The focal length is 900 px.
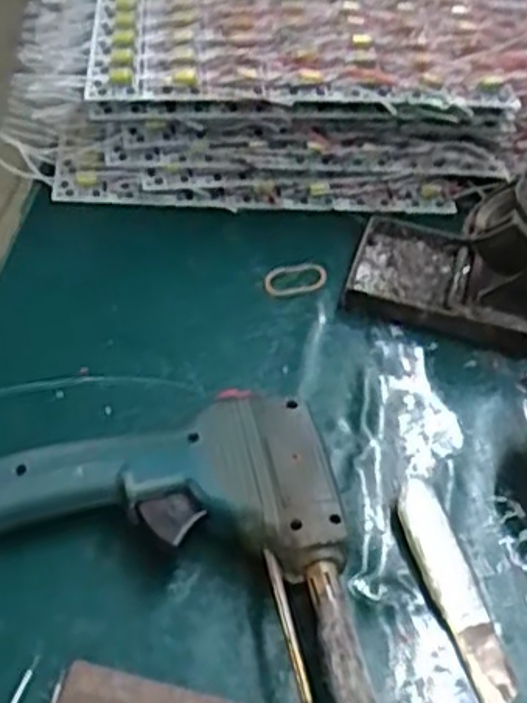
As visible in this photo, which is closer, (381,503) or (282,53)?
(381,503)

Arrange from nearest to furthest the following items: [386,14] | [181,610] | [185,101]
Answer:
[181,610] → [185,101] → [386,14]

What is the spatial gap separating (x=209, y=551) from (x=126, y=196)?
0.785 ft

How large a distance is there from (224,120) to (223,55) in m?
0.035

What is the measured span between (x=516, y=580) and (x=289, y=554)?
10.0 cm

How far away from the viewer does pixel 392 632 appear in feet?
1.148

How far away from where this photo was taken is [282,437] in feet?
1.248

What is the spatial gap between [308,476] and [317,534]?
0.086 feet

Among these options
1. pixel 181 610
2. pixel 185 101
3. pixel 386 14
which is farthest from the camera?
pixel 386 14

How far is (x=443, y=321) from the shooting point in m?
0.462

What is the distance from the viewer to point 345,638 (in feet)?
1.051

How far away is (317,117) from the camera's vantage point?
49.3cm

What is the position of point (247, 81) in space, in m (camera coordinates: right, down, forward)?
(-0.008, -0.142, 0.475)

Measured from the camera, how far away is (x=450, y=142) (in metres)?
0.521

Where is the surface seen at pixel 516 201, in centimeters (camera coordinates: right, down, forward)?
(12.6, -7.4, 44.3)

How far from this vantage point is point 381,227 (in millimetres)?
506

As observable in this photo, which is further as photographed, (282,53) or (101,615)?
(282,53)

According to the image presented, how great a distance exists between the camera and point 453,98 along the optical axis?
48.6 cm

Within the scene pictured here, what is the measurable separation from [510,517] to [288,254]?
7.49 inches

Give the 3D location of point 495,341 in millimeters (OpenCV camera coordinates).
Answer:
(120, -5, 460)

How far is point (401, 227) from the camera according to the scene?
1.672ft

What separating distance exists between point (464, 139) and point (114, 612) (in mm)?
332

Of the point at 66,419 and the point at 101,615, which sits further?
the point at 66,419
